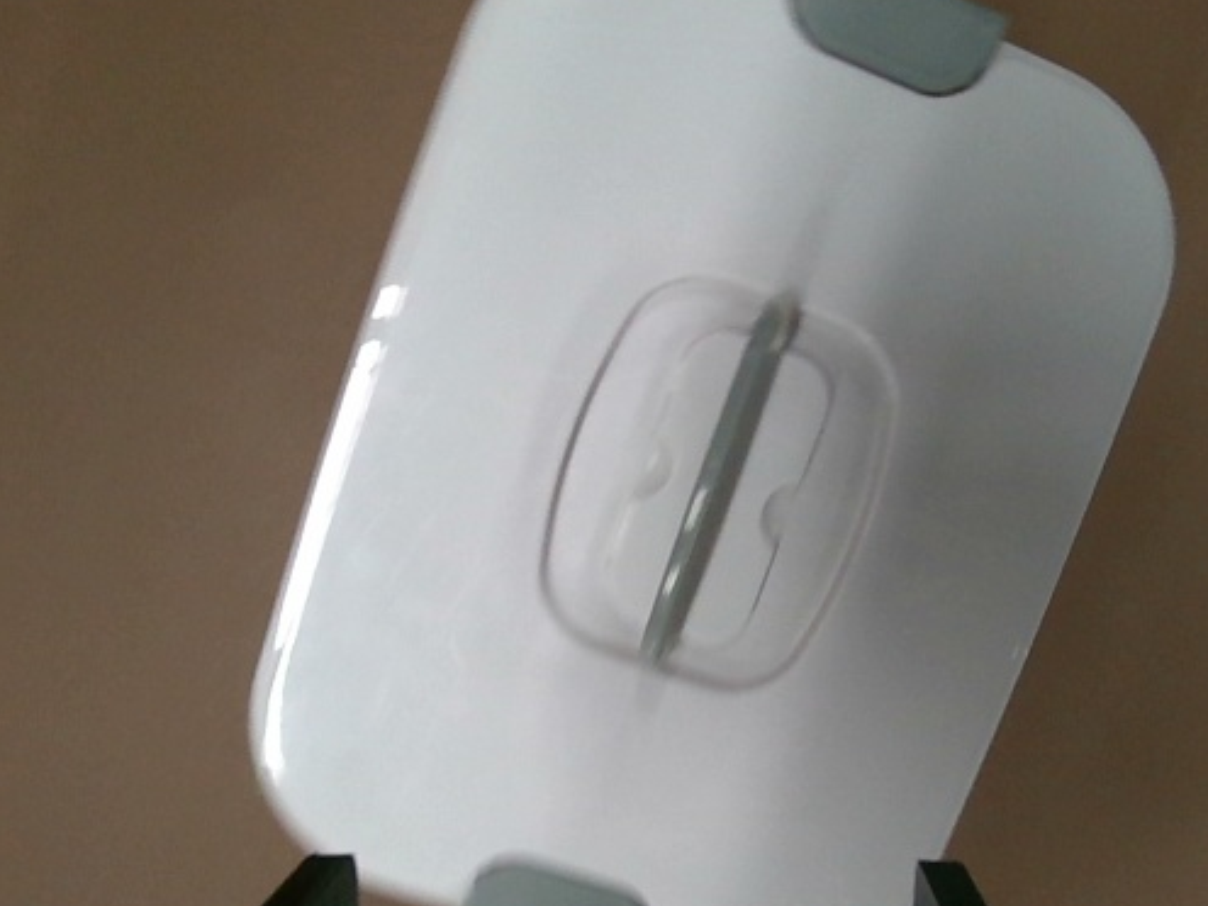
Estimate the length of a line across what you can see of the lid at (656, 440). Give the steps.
Physical span: about 23.7 cm
Edges: (360, 335), (1055, 582)
Apparent span = sqrt((1055 - 360)^2 + (582 - 335)^2) = 738 px
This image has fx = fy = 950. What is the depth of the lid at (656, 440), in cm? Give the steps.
Depth = focal length * physical span / apparent span = 950 * 23.7 / 738 = 30.5 cm
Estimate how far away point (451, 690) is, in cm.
29.5
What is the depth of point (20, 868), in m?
0.422
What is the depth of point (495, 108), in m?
0.282
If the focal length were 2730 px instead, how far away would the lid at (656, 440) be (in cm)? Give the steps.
Depth = focal length * physical span / apparent span = 2730 * 23.7 / 738 = 87.7 cm
